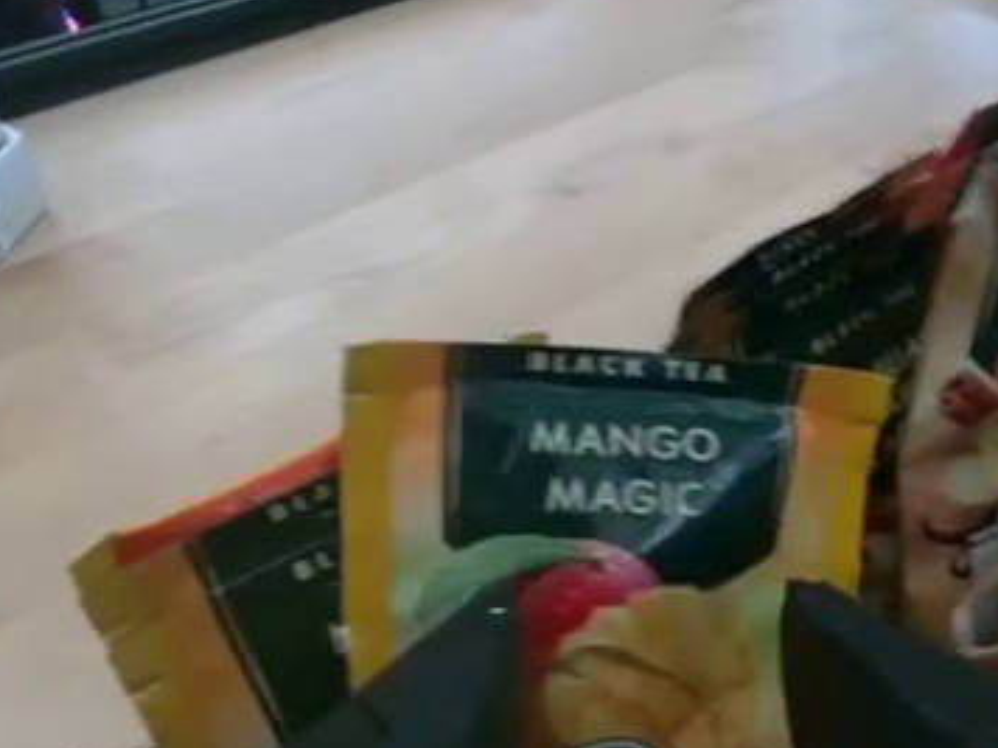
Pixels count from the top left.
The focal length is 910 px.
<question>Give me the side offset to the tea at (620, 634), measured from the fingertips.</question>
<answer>0.4 centimetres to the left</answer>
